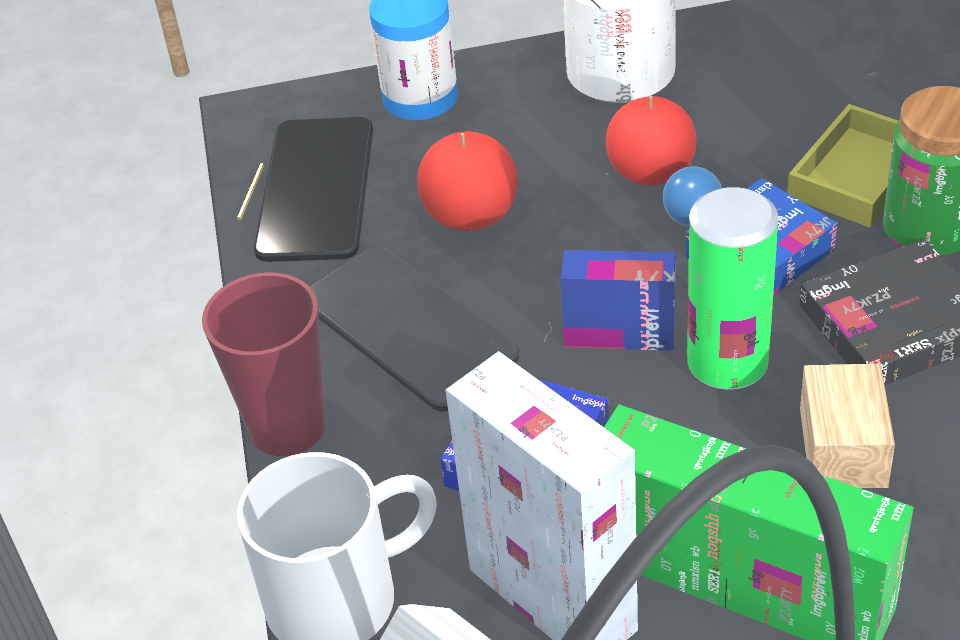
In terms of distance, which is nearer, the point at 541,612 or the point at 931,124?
the point at 541,612

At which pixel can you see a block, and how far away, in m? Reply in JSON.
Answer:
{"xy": [847, 423], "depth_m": 0.991}

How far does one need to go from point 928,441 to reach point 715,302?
161 millimetres

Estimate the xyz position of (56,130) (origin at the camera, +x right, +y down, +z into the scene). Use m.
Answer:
(-0.725, -0.324, 2.824)

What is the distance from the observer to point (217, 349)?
38.98 inches

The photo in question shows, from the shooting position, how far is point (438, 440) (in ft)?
3.482

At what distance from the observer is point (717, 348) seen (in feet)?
3.422

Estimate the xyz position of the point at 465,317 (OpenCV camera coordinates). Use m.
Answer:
(-0.010, -0.002, 1.127)

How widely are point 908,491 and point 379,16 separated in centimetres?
52.9

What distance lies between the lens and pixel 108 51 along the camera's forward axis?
297.7 cm

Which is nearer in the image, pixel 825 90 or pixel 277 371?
pixel 277 371

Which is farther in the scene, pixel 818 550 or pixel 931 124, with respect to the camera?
pixel 931 124

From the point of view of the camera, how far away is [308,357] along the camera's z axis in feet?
3.301

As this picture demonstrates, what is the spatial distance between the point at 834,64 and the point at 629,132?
0.223 metres

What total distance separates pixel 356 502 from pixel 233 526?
49.77 inches

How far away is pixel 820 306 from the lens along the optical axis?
3.574 feet

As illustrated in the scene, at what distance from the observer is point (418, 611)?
455 mm

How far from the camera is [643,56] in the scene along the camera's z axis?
4.122 ft

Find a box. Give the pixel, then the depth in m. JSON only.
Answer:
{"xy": [890, 310], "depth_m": 1.081}
